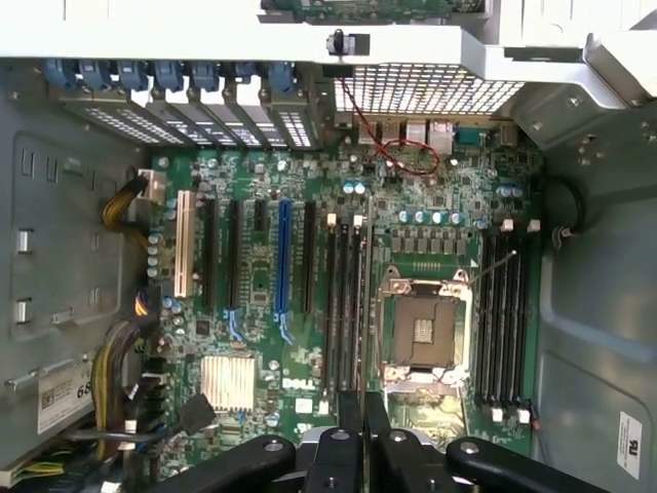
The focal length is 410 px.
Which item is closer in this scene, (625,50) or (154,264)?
(625,50)

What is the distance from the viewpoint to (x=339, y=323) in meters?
0.331

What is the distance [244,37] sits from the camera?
181mm

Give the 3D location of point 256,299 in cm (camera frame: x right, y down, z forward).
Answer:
(-5.9, 4.0, 33.6)

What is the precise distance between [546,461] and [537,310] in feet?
0.373

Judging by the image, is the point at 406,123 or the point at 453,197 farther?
the point at 453,197

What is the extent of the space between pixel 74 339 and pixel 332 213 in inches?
8.05

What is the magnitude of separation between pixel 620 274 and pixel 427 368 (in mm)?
156

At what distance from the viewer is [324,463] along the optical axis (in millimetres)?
87

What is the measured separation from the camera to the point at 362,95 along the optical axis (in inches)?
10.25

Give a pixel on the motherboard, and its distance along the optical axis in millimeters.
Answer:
[308, 205], 326 millimeters

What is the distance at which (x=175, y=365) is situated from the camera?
1.118 feet

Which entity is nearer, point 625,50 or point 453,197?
point 625,50

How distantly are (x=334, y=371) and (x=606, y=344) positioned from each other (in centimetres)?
19.1

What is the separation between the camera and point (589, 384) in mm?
254

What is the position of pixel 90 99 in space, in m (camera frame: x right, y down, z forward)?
(-0.135, -0.087, 0.228)

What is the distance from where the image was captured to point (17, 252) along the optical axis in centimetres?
21.5

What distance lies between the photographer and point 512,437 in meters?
0.326
